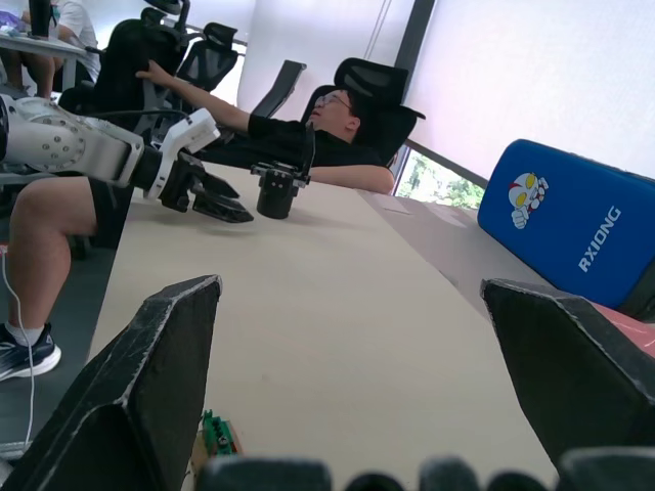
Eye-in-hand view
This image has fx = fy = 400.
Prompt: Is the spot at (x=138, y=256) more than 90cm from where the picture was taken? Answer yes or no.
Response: no

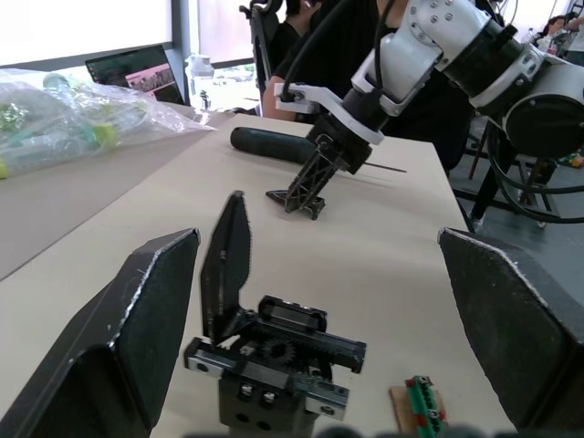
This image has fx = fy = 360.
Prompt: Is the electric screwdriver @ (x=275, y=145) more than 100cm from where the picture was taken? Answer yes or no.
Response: no

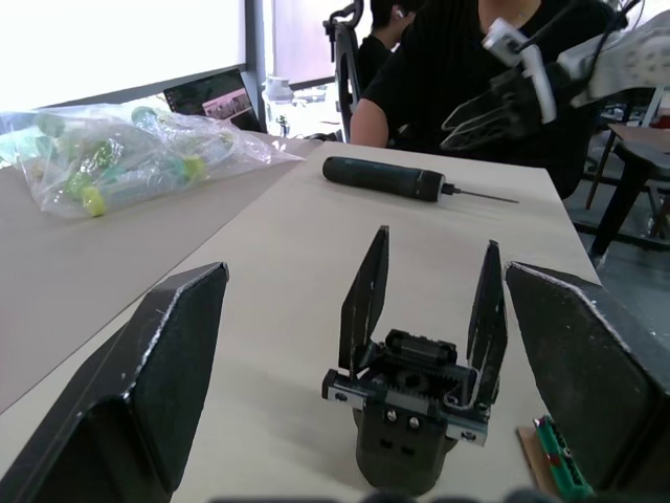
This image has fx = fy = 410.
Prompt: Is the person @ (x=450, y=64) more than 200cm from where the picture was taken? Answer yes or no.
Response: no

